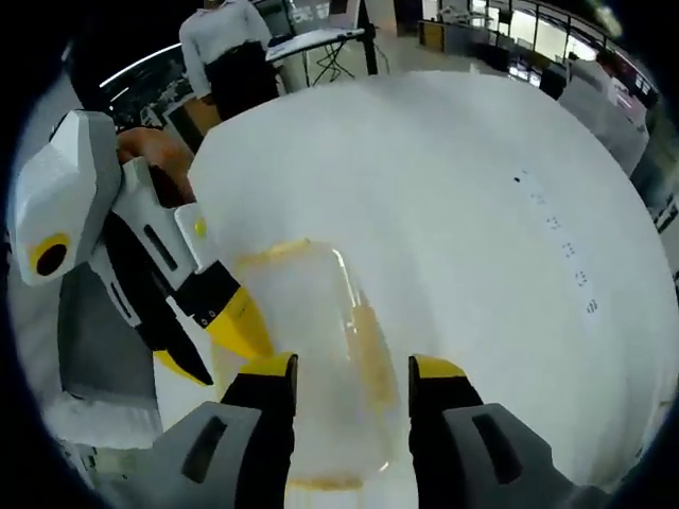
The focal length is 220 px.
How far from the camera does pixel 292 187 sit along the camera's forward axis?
0.297 m

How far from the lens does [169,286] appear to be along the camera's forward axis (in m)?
0.082

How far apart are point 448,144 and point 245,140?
0.399 meters

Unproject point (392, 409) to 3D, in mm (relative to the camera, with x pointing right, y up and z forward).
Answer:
(38, -133, 162)

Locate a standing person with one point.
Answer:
(226, 53)

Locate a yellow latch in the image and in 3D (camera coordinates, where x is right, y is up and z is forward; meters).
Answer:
(371,355), at (0.021, -0.087, 0.187)

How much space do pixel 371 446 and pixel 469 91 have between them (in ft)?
2.309

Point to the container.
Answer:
(313, 350)

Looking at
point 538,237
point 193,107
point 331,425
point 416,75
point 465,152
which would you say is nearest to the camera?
point 331,425

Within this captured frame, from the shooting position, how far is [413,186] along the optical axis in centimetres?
26.4

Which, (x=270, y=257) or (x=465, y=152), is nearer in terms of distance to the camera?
(x=270, y=257)

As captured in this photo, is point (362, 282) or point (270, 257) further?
point (270, 257)

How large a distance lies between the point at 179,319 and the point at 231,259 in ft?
0.387

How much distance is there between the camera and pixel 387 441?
0.148 meters

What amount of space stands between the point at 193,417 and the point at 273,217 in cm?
26.0

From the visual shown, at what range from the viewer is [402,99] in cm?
38.3

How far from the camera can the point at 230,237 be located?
0.277 metres

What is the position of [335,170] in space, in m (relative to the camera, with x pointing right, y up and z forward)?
(-0.018, 0.124, 0.299)

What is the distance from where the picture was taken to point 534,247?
201mm

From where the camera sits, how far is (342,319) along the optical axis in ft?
0.679
